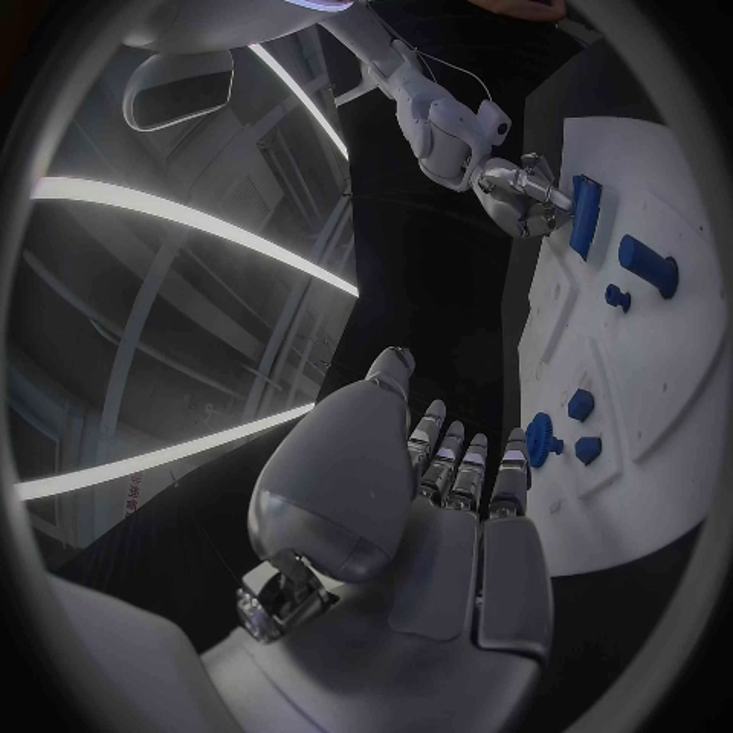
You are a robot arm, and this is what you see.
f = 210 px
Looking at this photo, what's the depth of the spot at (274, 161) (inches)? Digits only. 86.4
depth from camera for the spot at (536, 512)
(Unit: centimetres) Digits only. 17.8
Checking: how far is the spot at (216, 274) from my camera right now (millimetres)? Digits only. 1955
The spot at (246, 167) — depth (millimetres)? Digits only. 1955
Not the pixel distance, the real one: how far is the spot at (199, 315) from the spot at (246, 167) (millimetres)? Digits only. 1681
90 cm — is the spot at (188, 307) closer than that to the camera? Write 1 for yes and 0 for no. 0
